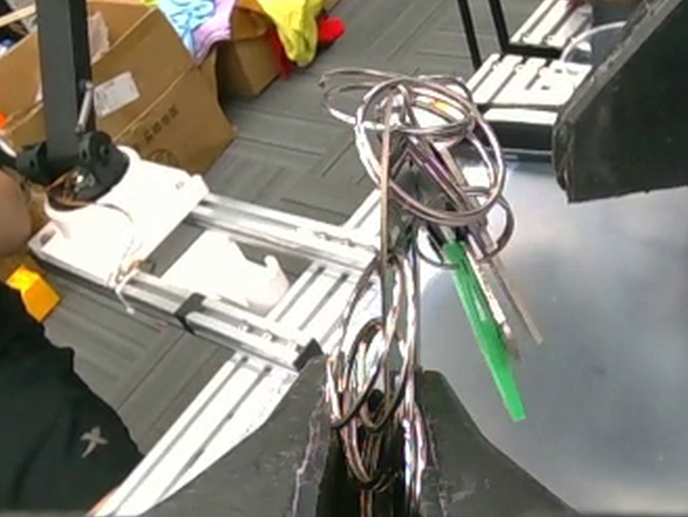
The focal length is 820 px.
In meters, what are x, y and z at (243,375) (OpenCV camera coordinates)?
(-0.088, 0.104, 0.728)

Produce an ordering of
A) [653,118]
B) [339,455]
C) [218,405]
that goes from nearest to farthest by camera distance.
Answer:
[339,455] → [653,118] → [218,405]

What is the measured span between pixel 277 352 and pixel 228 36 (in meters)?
1.996

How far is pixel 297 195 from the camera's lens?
2.246m

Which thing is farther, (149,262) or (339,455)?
(149,262)

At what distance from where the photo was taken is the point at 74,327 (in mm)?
2212

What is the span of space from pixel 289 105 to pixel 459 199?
252.3 cm

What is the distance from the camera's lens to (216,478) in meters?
0.090

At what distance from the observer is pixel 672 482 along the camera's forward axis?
516mm

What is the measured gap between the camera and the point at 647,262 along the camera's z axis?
2.123ft

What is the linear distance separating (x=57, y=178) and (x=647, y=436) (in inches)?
24.33

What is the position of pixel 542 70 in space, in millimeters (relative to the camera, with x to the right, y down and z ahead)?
(215, -203, 879)

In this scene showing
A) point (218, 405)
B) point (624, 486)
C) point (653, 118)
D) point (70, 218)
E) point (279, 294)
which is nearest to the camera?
point (653, 118)

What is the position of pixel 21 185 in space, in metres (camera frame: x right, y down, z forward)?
(-0.325, -0.074, 0.850)

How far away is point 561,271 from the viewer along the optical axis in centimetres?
67.5

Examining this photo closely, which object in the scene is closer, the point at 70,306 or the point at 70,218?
the point at 70,218

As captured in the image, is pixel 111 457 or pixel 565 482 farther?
pixel 111 457

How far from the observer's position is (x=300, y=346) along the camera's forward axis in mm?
685

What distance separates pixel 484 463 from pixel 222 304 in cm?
67.7

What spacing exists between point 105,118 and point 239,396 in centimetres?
166.7

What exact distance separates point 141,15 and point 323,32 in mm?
677

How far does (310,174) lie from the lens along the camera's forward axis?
7.508 ft

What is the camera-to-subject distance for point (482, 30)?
2.225 m
